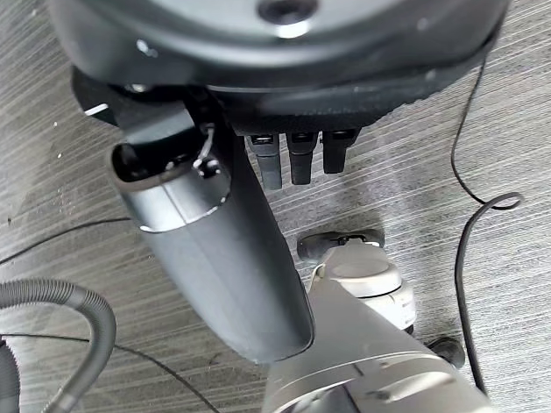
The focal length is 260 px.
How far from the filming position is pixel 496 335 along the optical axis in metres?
0.545

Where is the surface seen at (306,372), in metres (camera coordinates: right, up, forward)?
(0.018, -0.099, 0.155)

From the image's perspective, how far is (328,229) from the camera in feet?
1.949

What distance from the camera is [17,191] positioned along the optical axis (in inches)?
32.86

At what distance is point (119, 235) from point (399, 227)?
720mm

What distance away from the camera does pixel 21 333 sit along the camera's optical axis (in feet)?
2.661

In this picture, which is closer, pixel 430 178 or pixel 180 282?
pixel 180 282

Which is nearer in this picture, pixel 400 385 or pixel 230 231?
pixel 230 231

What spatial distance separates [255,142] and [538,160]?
2.075ft

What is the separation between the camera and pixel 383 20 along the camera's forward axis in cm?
4.1

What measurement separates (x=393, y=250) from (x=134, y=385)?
0.780m

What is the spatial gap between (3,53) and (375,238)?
1304 millimetres

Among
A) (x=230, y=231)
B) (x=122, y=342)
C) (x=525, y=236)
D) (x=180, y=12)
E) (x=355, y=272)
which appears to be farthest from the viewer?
(x=122, y=342)

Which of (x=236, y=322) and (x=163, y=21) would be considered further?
(x=236, y=322)

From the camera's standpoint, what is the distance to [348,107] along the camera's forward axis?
0.063 metres

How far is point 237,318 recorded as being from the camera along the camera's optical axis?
0.244ft

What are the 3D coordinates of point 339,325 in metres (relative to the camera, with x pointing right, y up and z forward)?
(0.048, -0.089, 0.195)

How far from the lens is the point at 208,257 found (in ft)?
0.212

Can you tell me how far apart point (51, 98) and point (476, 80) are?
3.645 feet

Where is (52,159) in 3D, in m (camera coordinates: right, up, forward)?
(-0.670, 0.142, 0.797)

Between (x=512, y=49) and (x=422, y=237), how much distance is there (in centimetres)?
39.3

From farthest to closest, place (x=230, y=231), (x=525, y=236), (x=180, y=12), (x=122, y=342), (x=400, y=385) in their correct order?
1. (x=122, y=342)
2. (x=525, y=236)
3. (x=400, y=385)
4. (x=230, y=231)
5. (x=180, y=12)

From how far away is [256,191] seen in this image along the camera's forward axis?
7.1 cm
